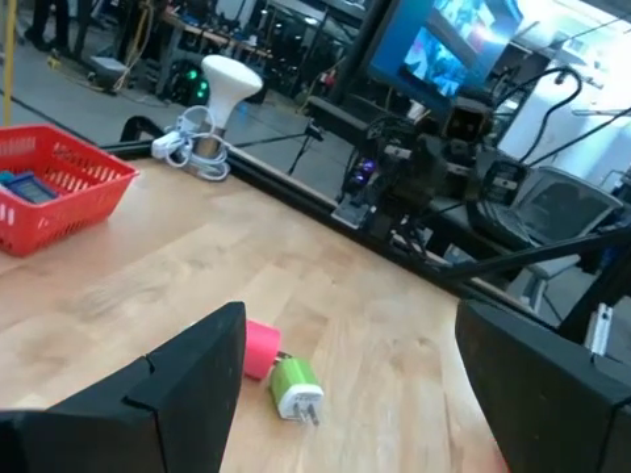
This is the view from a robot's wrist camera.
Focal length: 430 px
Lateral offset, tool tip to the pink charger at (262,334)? Left: 0.050m.
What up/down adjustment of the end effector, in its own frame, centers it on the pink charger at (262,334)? Down: 0.132m.
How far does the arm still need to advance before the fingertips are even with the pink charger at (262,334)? About 0.199m.
